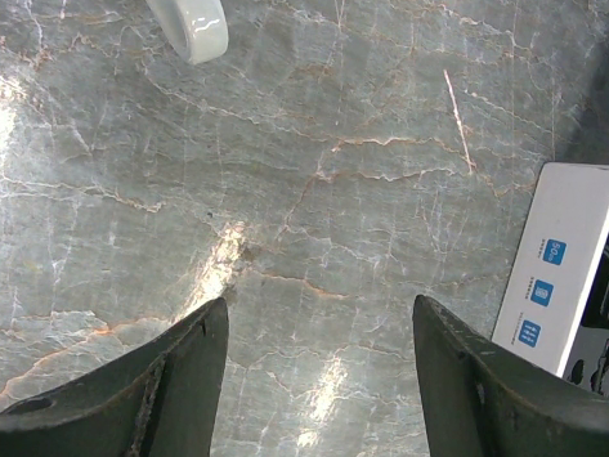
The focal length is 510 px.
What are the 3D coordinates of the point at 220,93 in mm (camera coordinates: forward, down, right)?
(254, -67, -41)

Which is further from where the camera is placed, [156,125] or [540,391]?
[156,125]

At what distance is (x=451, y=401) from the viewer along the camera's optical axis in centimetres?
10.2

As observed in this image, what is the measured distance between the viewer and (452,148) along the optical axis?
31.9cm

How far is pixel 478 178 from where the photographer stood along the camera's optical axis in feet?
1.089

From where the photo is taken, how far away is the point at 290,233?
285mm

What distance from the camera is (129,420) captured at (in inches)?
2.94

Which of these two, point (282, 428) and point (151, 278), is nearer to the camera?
point (151, 278)

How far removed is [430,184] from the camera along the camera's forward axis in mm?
317

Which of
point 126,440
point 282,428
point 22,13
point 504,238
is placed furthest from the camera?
point 504,238

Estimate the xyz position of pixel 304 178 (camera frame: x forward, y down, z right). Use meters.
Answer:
(0.281, -0.028, 0.000)

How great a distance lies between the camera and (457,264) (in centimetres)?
34.0

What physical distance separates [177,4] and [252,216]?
13.1 cm

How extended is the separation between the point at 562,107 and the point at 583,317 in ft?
0.495

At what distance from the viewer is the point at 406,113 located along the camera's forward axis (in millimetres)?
300

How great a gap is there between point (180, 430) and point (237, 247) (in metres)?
0.176

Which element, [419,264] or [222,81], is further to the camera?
[419,264]

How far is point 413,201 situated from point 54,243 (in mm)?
201

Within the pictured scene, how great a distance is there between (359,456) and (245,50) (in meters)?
0.267

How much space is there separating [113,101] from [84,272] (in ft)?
0.268

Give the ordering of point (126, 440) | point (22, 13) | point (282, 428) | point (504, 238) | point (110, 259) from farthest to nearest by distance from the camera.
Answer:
point (504, 238), point (282, 428), point (110, 259), point (22, 13), point (126, 440)

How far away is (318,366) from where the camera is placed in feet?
1.016

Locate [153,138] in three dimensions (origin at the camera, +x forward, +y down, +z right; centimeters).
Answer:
(24.5, -4.3, -7.2)
